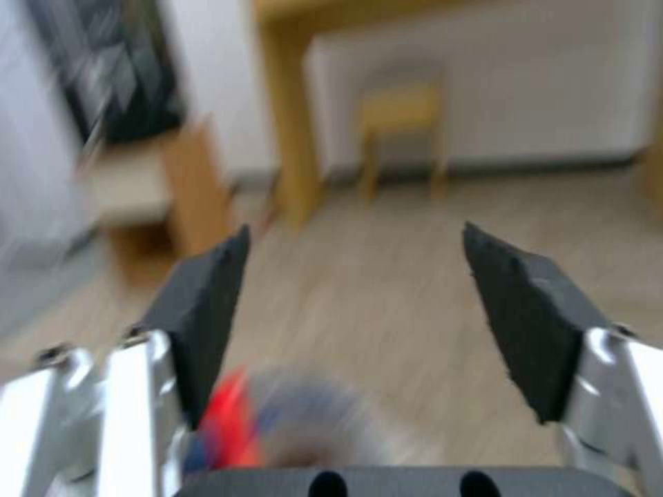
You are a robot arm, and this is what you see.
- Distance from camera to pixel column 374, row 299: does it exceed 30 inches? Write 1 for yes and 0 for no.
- 1
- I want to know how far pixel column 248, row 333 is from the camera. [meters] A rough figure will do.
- Roughly 1.06 meters from the viewpoint.
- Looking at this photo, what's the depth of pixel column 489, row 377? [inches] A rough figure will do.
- Roughly 31 inches.
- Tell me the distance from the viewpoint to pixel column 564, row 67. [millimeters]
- The camera is 1364 millimeters from pixel column 564, row 67.
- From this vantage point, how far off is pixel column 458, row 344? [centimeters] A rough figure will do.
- 87 centimeters.
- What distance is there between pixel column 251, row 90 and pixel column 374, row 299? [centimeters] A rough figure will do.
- Approximately 129 centimeters.
